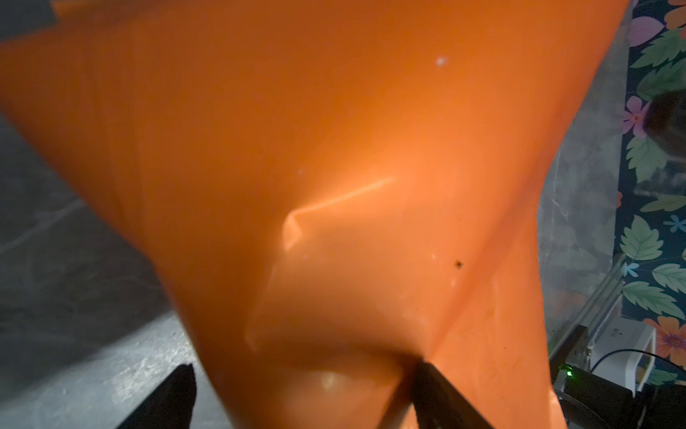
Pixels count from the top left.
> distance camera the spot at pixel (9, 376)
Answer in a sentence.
The distance between the lens and the spot at pixel (9, 376) is 7.2 cm.
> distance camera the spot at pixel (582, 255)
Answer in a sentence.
The distance between the lens and the spot at pixel (582, 255) is 39.9 cm.
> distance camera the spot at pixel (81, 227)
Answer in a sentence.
The distance between the lens and the spot at pixel (81, 227) is 7.9 cm.
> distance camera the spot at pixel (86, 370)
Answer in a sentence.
The distance between the lens and the spot at pixel (86, 370) is 8.4 cm.
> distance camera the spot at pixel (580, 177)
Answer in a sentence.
The distance between the lens and the spot at pixel (580, 177) is 36.2 cm.
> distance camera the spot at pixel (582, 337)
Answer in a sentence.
The distance between the lens and the spot at pixel (582, 337) is 44.4 cm.
